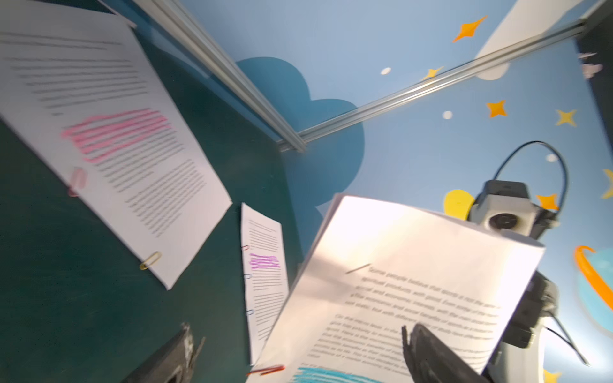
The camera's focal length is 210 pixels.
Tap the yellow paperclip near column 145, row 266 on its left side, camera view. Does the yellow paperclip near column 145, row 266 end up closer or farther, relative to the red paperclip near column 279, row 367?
closer
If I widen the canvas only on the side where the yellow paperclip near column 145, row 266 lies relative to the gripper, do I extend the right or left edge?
left
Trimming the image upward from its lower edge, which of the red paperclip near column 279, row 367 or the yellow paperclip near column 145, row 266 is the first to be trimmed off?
the red paperclip
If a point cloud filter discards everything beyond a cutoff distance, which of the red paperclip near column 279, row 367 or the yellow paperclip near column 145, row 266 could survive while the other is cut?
the red paperclip
